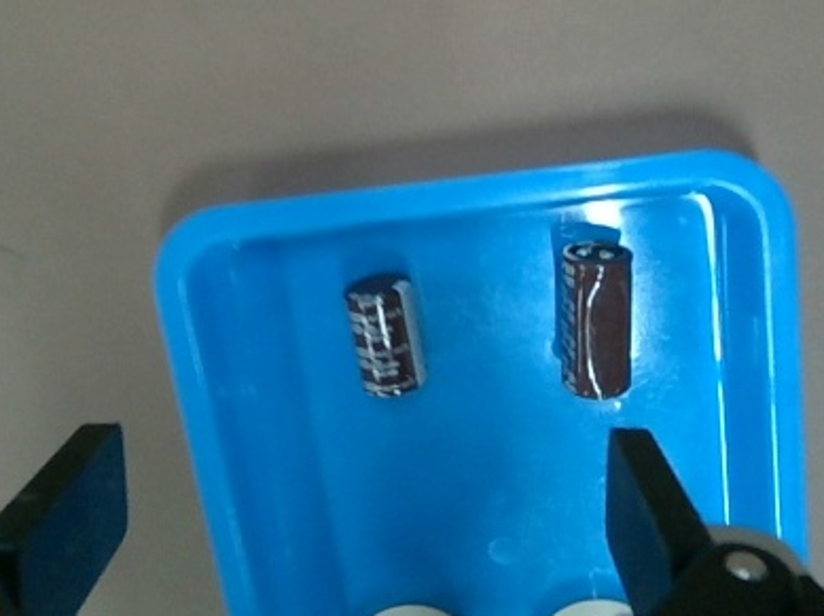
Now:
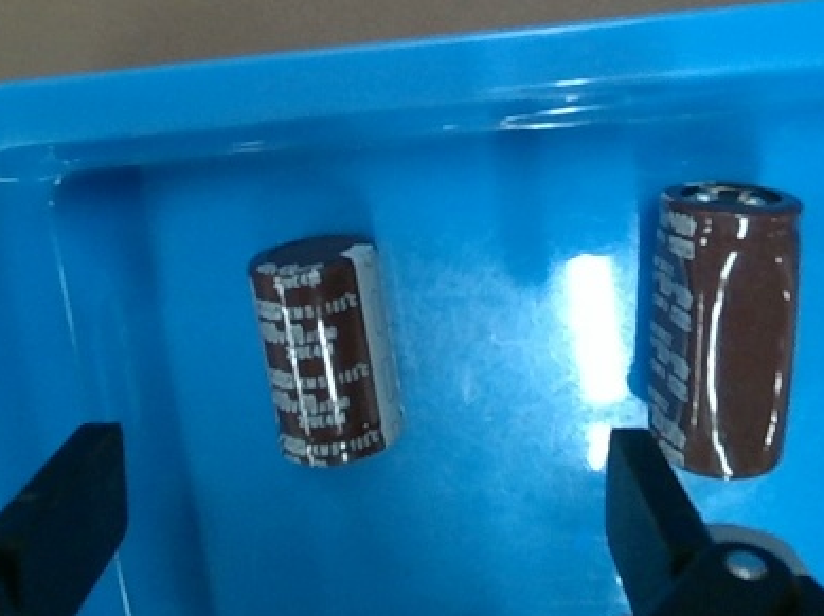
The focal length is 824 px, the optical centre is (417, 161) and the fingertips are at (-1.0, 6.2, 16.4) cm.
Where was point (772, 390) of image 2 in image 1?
[621, 353]
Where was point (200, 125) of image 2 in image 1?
[318, 227]
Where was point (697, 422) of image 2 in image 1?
[581, 370]
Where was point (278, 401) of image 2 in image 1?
[361, 363]
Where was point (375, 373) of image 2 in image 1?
[412, 348]
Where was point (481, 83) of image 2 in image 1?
[463, 204]
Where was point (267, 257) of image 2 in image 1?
[353, 288]
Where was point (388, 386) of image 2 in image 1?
[420, 354]
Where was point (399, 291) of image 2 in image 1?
[423, 301]
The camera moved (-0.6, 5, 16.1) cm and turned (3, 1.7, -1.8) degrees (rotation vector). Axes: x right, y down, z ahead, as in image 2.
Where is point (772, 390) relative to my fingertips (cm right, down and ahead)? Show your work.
In image 1: (621, 353)
Lens distortion: small
Without the rotation = (621, 353) rotated by (-3, -1.7, 1.8) degrees = (591, 404)
Disparity in x = 591 - 772 = -181 px
Pixels from centre = 591 - 417 = 174 px
Depth = (focal length * move right - pixels from centre * move ahead) / disparity = (824 * (-0.6) - 174 * 16.1) / (-181) = (-494.4 - 2801.4) / (-181) = -3295.8 / (-181) = 18.2 cm
Right of the camera = (x - centre x) * depth / focal length = (772 - 417) * 18.2 / 824 = 7.8 cm
Down from the camera = (y - centre y) * depth / focal length = (390 - 161) * 18.2 / 824 = 5.1 cm
Offset = (right, down, depth) - fingertips = (7.8, 5.1, 18.2) - (-1.0, 6.2, 16.4) = (8.8, -1.1, 1.8) cm
Between the fingers? no
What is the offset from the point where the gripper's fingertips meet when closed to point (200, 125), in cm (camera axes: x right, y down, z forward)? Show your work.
In image 1: (318, 227)
Lens distortion: small
Without the rotation = (318, 227) rotated by (-3, -1.7, 1.8) degrees = (290, 267)
Disparity in y = 267 - 125 = 142 px
Pixels from centre = 267 - 161 = 106 px
Depth = (focal length * move down - pixels from centre * move ahead) / disparity = (824 * 5 - 106 * 16.1) / 142 = (4120 - 1706.6) / 142 = 2413.4 / 142 = 17.0 cm
Right of the camera = (x - centre x) * depth / focal length = (200 - 417) * 17.0 / 824 = -4.5 cm
Down from the camera = (y - centre y) * depth / focal length = (125 - 161) * 17.0 / 824 = -0.7 cm
Offset = (right, down, depth) - fingertips = (-4.5, -0.7, 17.0) - (-1.0, 6.2, 16.4) = (-3.5, -6.9, 0.6) cm
Between the fingers? no
